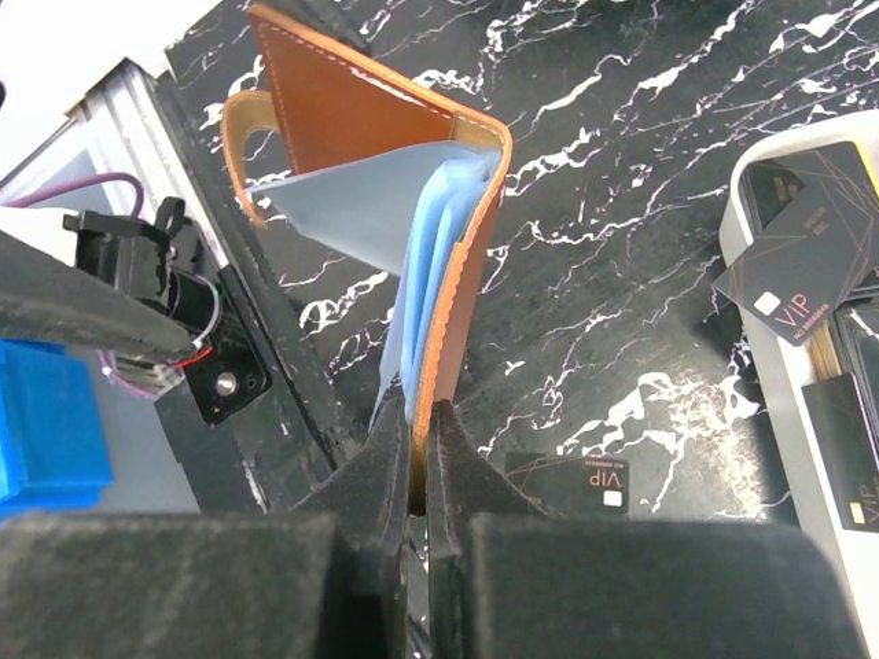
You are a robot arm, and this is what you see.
I'd like to know the width of the thin credit card seen at <789, 280>. I need it in cm. 5.2 centimeters
Of the thin credit card seen at <789, 280> and the card holder seen at <352, 116>, which has the smaller depth? the card holder
I'm wondering how far the thin credit card seen at <789, 280> is from the card holder seen at <352, 116>. I need it in cm. 26.9 centimeters
How long is the thin credit card seen at <789, 280>, measured along its longest visible side, in cm? 7.5 centimeters
